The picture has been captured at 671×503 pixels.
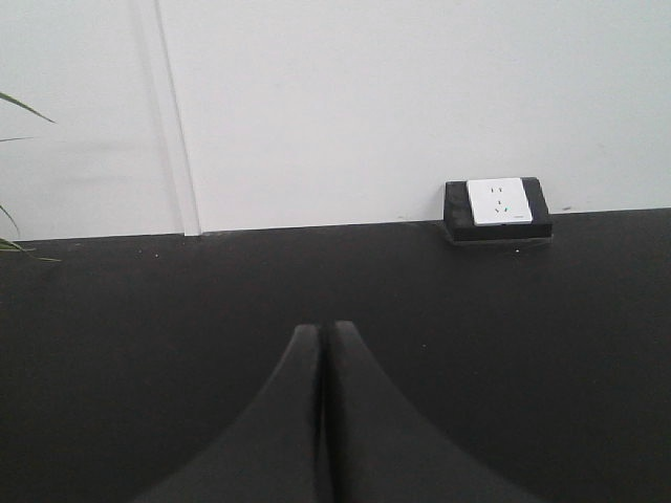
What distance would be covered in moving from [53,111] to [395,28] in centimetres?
54.0

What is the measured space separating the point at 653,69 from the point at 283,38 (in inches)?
21.60

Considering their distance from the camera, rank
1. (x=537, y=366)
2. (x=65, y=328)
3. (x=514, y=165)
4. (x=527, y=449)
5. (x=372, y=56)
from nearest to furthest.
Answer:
(x=527, y=449) → (x=537, y=366) → (x=65, y=328) → (x=372, y=56) → (x=514, y=165)

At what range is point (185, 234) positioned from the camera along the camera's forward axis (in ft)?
2.902

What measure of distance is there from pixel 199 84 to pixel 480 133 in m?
0.443

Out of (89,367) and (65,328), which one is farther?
(65,328)

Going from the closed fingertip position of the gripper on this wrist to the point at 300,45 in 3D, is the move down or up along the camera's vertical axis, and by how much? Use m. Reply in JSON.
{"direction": "up", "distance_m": 0.300}

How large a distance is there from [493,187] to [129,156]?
586mm

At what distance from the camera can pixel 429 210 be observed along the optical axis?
0.871m

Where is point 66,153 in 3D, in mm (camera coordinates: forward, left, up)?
(841, 415, 120)

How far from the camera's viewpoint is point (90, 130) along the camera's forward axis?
0.826 meters

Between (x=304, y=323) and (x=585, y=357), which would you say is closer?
(x=585, y=357)

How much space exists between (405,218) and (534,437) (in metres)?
0.480

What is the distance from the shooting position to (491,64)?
772 millimetres

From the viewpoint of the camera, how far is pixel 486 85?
78.5 centimetres

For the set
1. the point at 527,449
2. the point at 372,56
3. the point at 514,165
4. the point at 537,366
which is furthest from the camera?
the point at 514,165

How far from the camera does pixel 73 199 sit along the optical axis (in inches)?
34.47

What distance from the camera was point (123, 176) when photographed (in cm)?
85.7

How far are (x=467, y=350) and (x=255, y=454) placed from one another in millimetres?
521

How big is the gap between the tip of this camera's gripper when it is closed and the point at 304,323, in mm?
508

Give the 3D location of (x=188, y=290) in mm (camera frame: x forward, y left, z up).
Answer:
(708, 185, -86)

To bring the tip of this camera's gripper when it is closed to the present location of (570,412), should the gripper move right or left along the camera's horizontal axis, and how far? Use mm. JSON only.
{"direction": "right", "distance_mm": 219}

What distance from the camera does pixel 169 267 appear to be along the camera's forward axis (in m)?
0.775

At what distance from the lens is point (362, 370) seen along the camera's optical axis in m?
0.093

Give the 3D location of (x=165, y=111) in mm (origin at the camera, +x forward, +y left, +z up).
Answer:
(808, 247, 181)

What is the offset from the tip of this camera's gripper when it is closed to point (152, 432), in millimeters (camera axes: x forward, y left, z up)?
(355, 156, -157)

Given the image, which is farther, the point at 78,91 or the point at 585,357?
the point at 78,91
